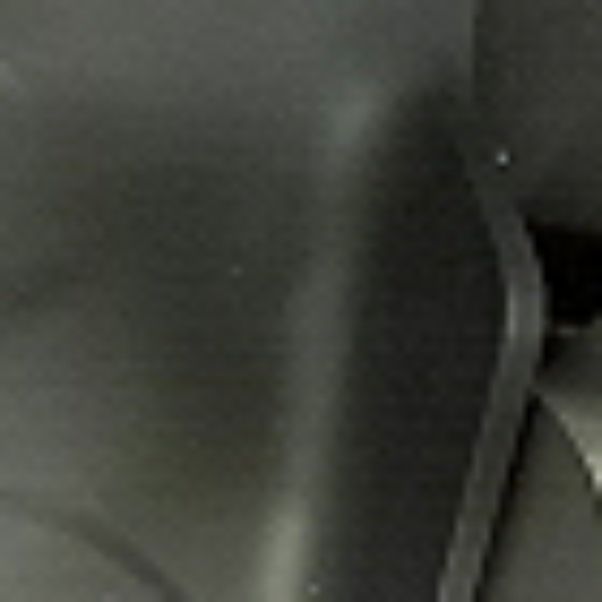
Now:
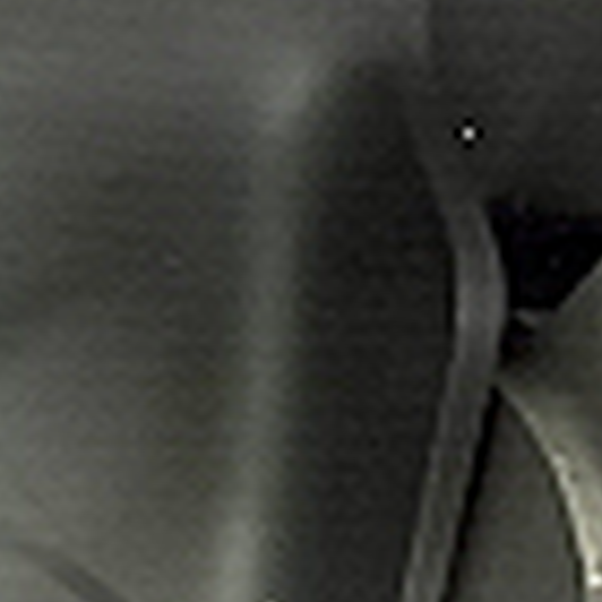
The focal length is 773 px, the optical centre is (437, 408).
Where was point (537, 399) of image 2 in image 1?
[572, 404]
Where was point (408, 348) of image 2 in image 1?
[454, 353]
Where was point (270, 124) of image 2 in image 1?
[329, 143]
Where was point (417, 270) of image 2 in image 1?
[464, 282]
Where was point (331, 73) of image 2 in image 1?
[387, 98]
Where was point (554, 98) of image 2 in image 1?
[580, 124]
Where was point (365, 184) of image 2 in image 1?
[417, 202]
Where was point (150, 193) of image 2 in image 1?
[219, 205]
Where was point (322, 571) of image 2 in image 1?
[362, 561]
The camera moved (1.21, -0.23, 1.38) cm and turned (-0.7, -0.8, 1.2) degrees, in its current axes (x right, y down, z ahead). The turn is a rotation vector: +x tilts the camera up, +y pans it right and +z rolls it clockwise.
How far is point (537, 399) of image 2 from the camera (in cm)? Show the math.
Match in image 1: (572, 404)
Lens distortion: small
Corrected for the turn = (572, 404) rotated by (0.7, 0.8, -1.2) degrees = (583, 392)
Parallax in x = 583 - 537 = 46 px
Pixels from centre = 583 - 437 = 146 px
Depth = (focal length * move right - pixels from centre * move ahead) / parallax = (773 * 1.21 - 146 * 1.38) / 46 = (935.33 - 201.48) / 46 = 733.85 / 46 = 16.0 cm
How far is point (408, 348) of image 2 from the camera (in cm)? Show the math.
Match in image 1: (454, 353)
Lens distortion: small
Corrected for the turn = (454, 353) rotated by (0.7, 0.8, -1.2) degrees = (464, 343)
Parallax in x = 464 - 408 = 56 px
Pixels from centre = 464 - 437 = 27 px
Depth = (focal length * move right - pixels from centre * move ahead) / parallax = (773 * 1.21 - 27 * 1.38) / 56 = (935.33 - 37.26) / 56 = 898.07 / 56 = 16.0 cm
